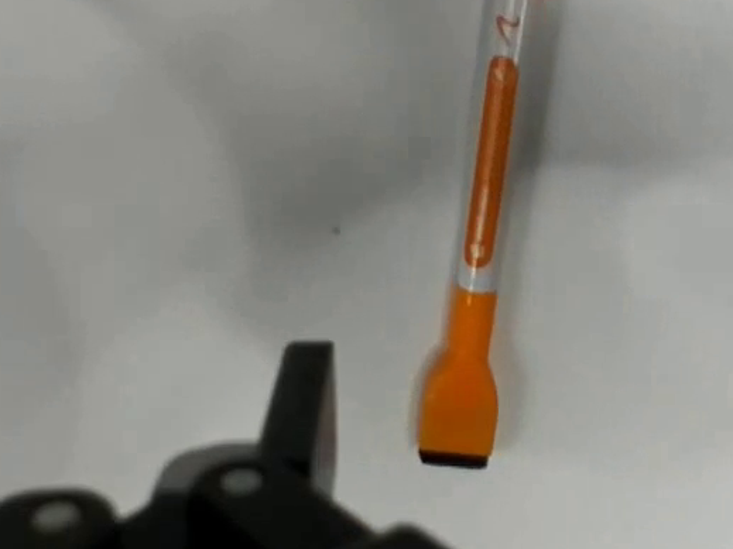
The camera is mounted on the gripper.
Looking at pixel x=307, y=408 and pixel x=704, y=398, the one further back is pixel x=704, y=398.
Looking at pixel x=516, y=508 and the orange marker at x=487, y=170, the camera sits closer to the orange marker at x=487, y=170.
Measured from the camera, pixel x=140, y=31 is 23.5cm away.
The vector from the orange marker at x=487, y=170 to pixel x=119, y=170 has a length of 8.6cm.
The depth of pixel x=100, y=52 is 23.7cm.
